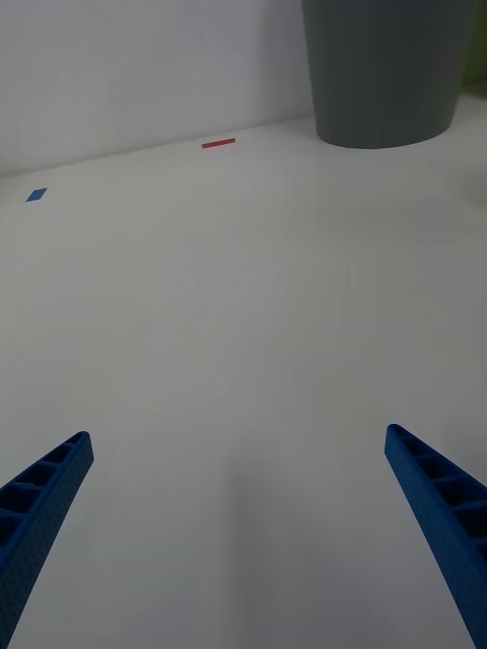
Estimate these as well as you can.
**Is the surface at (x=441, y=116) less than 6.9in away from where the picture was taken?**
No.

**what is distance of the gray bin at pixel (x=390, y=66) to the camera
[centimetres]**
Around 38.0cm.

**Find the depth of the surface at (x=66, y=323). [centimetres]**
Around 29.5cm.

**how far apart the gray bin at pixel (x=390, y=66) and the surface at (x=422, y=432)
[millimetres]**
Around 362mm.

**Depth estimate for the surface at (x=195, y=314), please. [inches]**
Around 10.9in.

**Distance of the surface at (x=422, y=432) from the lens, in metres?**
Around 0.186m.

